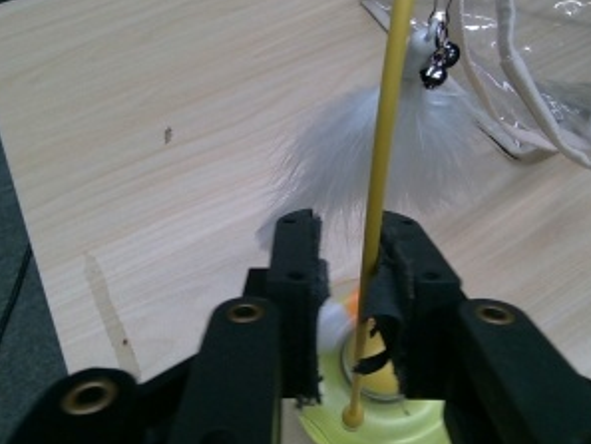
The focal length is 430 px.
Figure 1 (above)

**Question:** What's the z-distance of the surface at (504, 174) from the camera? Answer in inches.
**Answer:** 11.9 inches

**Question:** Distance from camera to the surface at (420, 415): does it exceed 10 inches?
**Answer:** nope

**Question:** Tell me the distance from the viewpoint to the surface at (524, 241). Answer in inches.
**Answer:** 11.0 inches

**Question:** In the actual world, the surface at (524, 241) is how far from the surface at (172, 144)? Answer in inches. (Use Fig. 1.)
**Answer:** 10.0 inches

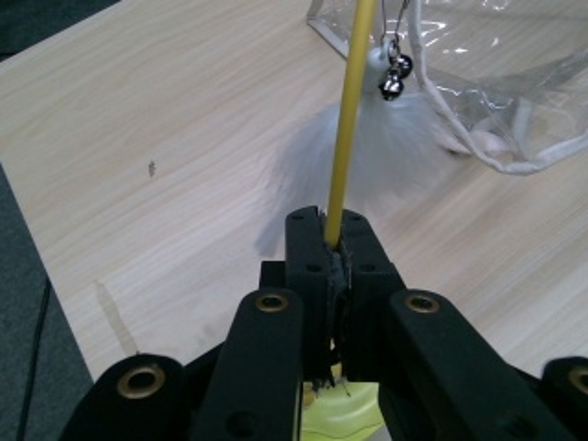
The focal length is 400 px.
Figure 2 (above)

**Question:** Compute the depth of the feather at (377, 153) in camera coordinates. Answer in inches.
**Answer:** 12.9 inches

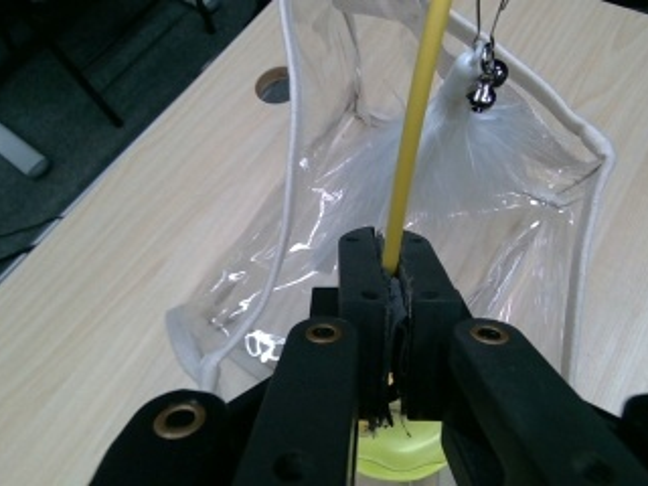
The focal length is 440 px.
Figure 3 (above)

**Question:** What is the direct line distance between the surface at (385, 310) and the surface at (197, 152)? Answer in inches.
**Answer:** 15.0 inches

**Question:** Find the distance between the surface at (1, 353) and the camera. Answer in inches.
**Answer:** 14.6 inches

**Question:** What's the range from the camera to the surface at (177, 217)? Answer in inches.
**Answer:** 15.8 inches

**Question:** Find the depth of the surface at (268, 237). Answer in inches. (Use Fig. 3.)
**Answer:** 14.9 inches

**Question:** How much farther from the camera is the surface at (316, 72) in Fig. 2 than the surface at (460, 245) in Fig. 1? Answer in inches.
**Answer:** 3.6 inches

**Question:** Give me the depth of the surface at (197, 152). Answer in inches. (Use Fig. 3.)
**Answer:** 16.8 inches

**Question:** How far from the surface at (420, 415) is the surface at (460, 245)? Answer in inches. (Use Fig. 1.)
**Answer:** 4.9 inches

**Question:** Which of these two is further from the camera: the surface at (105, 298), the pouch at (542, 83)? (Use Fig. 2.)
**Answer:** the pouch at (542, 83)

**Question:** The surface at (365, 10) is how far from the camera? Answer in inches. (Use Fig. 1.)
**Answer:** 15.1 inches

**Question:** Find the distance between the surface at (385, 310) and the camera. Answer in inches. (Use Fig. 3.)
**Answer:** 3.3 inches

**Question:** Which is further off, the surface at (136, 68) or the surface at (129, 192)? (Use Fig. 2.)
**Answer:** the surface at (136, 68)

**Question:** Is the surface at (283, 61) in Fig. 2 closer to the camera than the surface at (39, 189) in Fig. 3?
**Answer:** yep

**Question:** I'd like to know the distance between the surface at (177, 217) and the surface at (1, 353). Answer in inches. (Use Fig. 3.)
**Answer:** 7.1 inches

